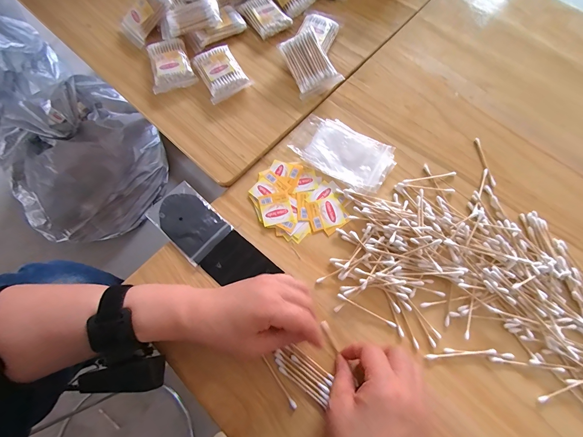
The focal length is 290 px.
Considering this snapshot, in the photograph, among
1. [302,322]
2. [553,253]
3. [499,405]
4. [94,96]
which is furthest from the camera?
[94,96]

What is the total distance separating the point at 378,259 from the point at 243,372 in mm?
195

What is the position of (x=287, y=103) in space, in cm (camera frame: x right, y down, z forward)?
(-0.5, -16.7, 42.5)

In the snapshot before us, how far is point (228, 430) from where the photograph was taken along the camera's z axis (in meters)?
0.299

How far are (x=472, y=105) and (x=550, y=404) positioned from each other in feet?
1.209

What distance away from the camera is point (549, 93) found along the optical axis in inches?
16.50

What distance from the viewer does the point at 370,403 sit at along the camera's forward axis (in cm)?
23.9

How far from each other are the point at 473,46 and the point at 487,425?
1.672ft

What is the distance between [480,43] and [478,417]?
510 mm

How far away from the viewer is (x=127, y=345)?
0.276 m

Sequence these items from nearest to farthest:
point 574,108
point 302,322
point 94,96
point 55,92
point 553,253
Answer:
1. point 302,322
2. point 553,253
3. point 574,108
4. point 55,92
5. point 94,96

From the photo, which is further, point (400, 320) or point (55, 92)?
point (55, 92)

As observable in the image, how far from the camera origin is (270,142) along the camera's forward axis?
16.00 inches

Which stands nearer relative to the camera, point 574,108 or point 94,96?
point 574,108

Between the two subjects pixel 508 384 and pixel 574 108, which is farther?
pixel 574 108

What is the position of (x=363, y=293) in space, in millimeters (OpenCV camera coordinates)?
(81, 85, 331)

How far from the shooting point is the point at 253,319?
26.5cm

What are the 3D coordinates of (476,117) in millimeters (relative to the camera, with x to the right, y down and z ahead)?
(259, -141, 410)

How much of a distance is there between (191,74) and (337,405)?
0.463m

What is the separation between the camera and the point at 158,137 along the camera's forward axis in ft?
3.100

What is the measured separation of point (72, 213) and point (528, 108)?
1.039 meters

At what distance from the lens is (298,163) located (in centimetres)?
39.6

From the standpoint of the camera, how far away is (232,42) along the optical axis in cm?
46.4
